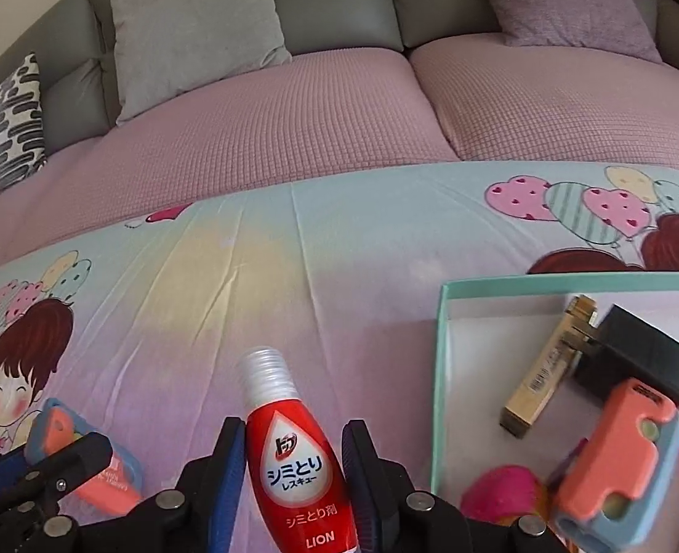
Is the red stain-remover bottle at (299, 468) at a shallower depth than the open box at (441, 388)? Yes.
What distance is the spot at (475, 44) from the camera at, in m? 0.585 m.
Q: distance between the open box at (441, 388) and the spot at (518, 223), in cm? 14.7 cm.
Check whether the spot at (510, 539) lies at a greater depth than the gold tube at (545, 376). No.
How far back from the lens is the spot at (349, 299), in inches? 9.1 in.
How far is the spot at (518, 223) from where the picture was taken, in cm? 24.4 cm.
